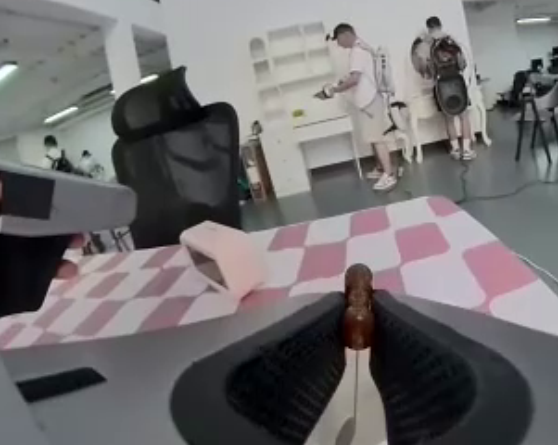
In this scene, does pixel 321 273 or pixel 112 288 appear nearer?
pixel 321 273

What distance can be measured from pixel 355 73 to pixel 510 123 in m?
3.44

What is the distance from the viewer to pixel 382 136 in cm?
270.1

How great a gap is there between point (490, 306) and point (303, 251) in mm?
284

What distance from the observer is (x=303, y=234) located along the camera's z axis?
506 mm

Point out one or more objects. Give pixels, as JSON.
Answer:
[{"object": "thin metal spoon", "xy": [358, 329]}]

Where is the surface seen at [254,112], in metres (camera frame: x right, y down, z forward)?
(-0.366, -1.431, 3.593)

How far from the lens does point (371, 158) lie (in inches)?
149.06

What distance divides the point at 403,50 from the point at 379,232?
3.63m

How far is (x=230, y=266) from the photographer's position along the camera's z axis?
14.82 inches

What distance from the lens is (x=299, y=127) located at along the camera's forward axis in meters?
3.03

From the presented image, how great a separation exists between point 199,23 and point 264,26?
93.4 cm

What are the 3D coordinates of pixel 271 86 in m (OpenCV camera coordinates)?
(-0.159, -1.714, 3.363)

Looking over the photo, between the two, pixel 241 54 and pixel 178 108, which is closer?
pixel 178 108

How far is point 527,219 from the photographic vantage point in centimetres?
141.4

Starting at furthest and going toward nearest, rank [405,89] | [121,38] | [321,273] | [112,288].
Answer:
[405,89] → [121,38] → [112,288] → [321,273]

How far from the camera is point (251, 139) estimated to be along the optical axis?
11.674 feet

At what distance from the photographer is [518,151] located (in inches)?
86.22
